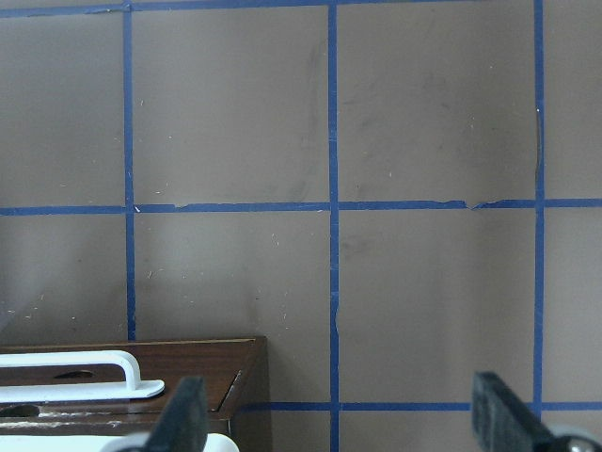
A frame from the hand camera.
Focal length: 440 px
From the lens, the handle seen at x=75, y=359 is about 15.6 inches away.
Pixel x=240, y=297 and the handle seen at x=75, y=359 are 7.3 inches apart.
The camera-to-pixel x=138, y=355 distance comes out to 18.6 inches.
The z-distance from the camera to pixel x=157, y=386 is 15.4 inches.
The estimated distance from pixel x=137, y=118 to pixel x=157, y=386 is 12.1 inches.
